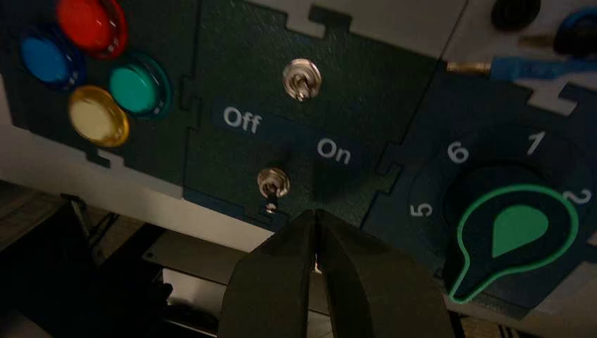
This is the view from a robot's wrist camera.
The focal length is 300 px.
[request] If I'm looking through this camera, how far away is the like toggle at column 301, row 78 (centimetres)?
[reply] Approx. 12.4 centimetres.
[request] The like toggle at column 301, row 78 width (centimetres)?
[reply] Approx. 1.6 centimetres.
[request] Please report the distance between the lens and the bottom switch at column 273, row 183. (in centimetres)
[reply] Approx. 14.7 centimetres.
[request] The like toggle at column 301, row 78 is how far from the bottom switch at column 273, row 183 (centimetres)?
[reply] Approx. 5.2 centimetres.
